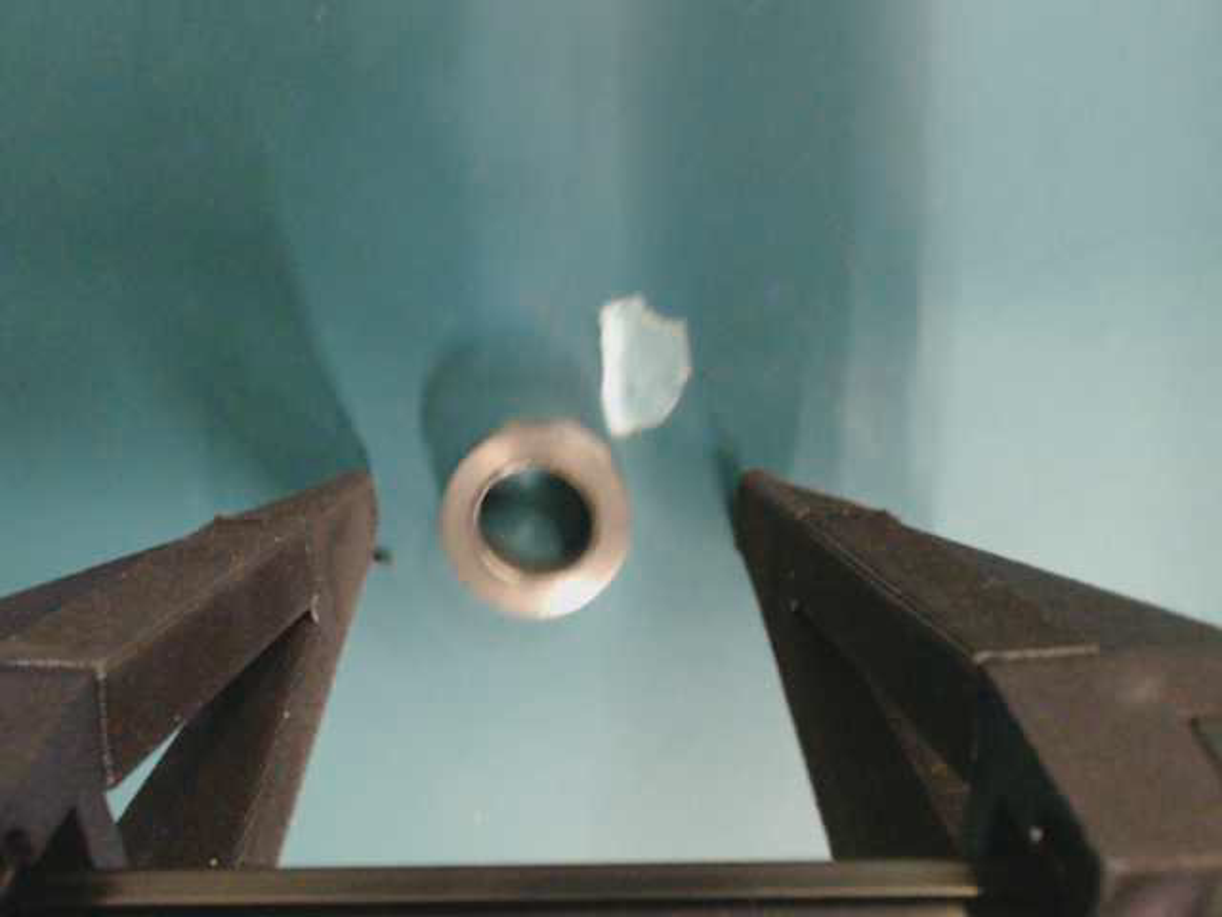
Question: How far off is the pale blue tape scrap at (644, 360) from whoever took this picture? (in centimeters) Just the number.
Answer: 15.5

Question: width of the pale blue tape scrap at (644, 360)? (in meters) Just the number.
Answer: 0.012

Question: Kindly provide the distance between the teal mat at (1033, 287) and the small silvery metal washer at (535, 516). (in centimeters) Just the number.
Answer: 7.0

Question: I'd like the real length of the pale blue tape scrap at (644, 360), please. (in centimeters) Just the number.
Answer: 1.7

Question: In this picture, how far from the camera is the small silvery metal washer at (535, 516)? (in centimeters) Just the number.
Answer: 15.9

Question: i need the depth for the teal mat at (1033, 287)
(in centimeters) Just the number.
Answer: 15.3

